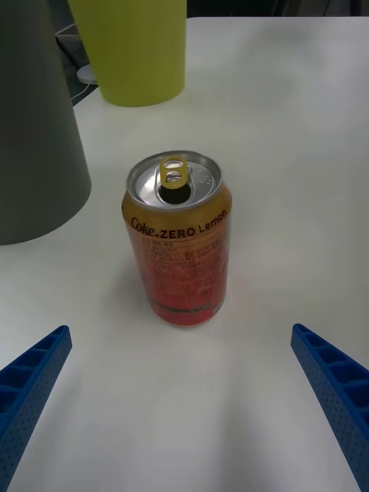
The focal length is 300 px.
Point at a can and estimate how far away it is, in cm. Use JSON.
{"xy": [177, 219], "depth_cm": 15.8}
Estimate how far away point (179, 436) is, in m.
0.198
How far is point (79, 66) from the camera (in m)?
3.067
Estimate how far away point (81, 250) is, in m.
0.313
